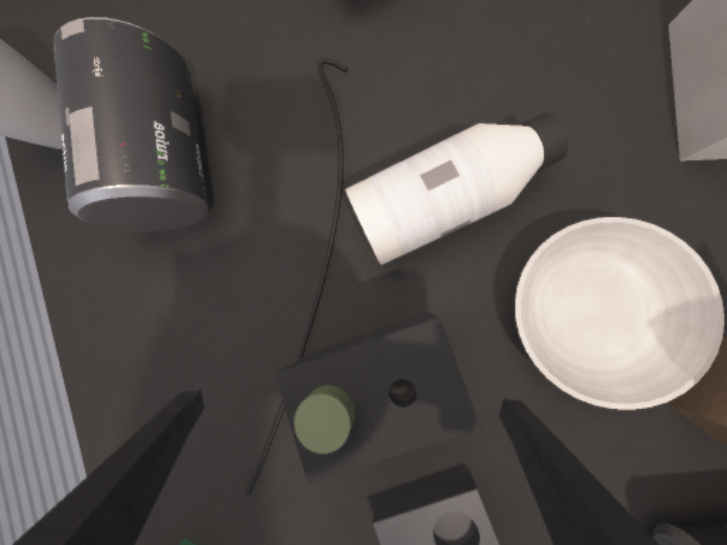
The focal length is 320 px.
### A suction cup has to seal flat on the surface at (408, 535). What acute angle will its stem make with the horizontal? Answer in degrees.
90 deg.

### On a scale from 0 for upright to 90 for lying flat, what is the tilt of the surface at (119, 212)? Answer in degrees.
0 deg.

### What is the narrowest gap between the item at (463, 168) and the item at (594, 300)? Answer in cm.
2.9cm.

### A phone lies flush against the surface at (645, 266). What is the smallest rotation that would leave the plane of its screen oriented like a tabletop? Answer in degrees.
38 deg.

